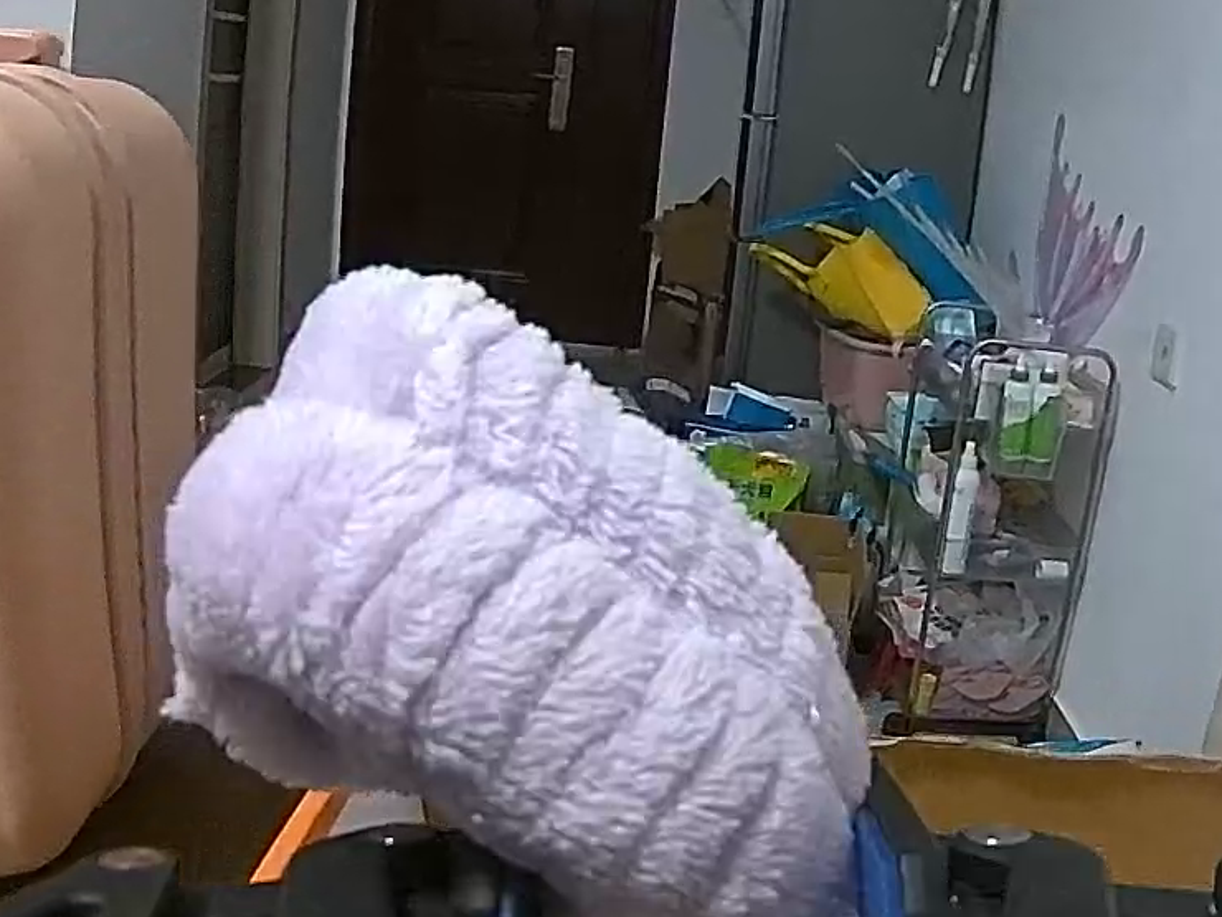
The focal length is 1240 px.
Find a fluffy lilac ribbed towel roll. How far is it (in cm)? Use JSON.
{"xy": [448, 579], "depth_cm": 10.1}
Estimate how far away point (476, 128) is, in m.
4.406
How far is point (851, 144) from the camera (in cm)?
276.3
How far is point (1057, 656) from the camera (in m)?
1.995
